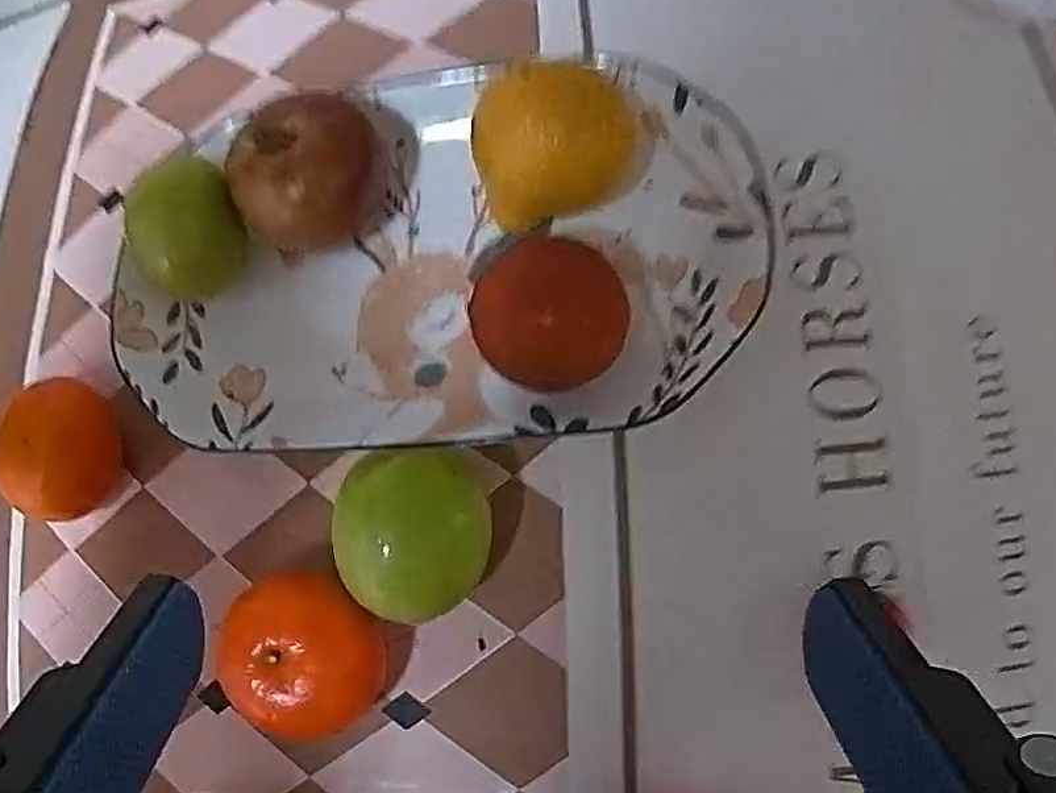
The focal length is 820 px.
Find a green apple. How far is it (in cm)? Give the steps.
Position in the image: (414, 515)
Endpoints: (412, 451), (412, 623)
Apparent span = 623 - 451 = 172 px
Physical span: about 5.9 cm
Depth = focal length * physical span / apparent span = 820 * 5.9 / 172 = 28.1 cm
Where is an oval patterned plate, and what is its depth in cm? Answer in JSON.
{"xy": [325, 349], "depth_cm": 33.4}
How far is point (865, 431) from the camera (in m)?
0.289
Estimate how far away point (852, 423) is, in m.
0.290
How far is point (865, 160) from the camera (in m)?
0.319
